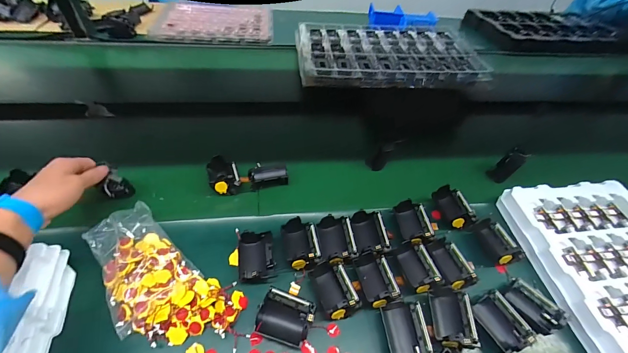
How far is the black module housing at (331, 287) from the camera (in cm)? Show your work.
Endpoints: (320, 264), (347, 317)
True size: about 8.4 cm
Size in pixels = sqrt((347 - 320)^2 + (317 - 264)^2) = 59 px
Focal length: about 280 px
Depth = focal length * true size / size in pixels = 280 * 8.4 / 59 = 39.9 cm
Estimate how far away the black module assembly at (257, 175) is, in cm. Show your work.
Endpoints: (206, 172), (288, 183)
True size: about 15.4 cm
Size in pixels = sqrt((288 - 206)^2 + (183 - 172)^2) = 83 px
Depth = focal length * true size / size in pixels = 280 * 15.4 / 83 = 52.0 cm
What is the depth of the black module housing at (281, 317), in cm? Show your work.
Endpoints: (259, 307), (310, 327)
True size: about 7.1 cm
Size in pixels = sqrt((310 - 259)^2 + (327 - 307)^2) = 55 px
Depth = focal length * true size / size in pixels = 280 * 7.1 / 55 = 36.1 cm
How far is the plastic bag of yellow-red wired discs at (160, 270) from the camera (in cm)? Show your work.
Endpoints: (98, 223), (224, 337)
True size: about 23.1 cm
Size in pixels = sqrt((224 - 98)^2 + (337 - 223)^2) = 170 px
Depth = focal length * true size / size in pixels = 280 * 23.1 / 170 = 38.0 cm
